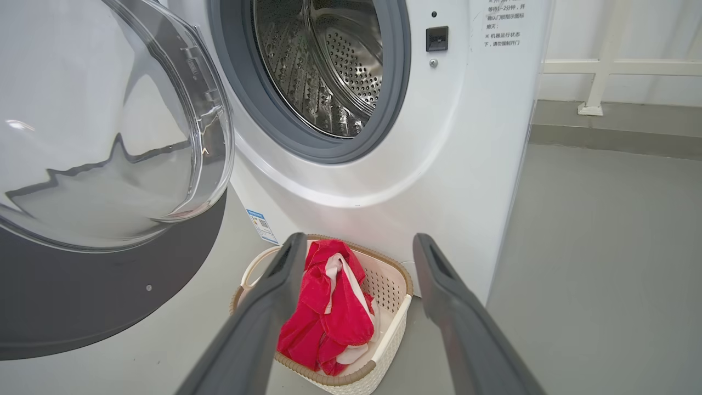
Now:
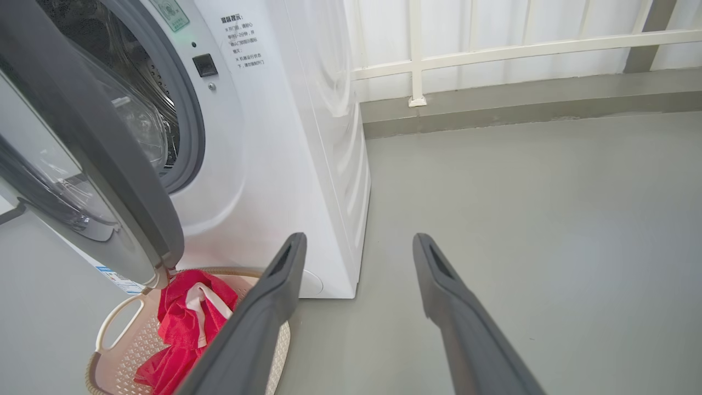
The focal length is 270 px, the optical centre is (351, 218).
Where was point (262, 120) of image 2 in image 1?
[482, 108]
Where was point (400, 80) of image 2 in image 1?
[571, 81]
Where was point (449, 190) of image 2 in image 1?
[618, 226]
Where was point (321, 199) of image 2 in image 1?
[506, 208]
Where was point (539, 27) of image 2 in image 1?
out of view
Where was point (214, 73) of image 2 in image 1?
[442, 49]
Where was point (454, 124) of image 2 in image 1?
[634, 145]
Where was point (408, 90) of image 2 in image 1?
[579, 94]
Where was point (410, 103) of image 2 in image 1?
[580, 110]
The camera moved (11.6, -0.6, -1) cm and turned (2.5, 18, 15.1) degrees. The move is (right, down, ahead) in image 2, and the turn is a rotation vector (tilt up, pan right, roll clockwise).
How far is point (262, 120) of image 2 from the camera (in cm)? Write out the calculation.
In image 1: (482, 108)
Lens distortion: small
Without the rotation = (482, 108) rotated by (-2.5, -18, -15.1) degrees = (360, 112)
Parallax in x = 360 − 262 = 98 px
Pixels from centre = 360 − 351 = 9 px
Depth = (focal length × move right − pixels from centre × move ahead) ÷ parallax = (270 × 11.6 − 9 × (-1)) ÷ 98 = (3132 − (-9)) ÷ 98 = 3141 ÷ 98 = 32.1 cm
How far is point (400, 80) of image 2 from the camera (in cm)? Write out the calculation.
In image 1: (571, 81)
Lens distortion: too large to triangulate
Estimated depth ≈ 117.9 cm
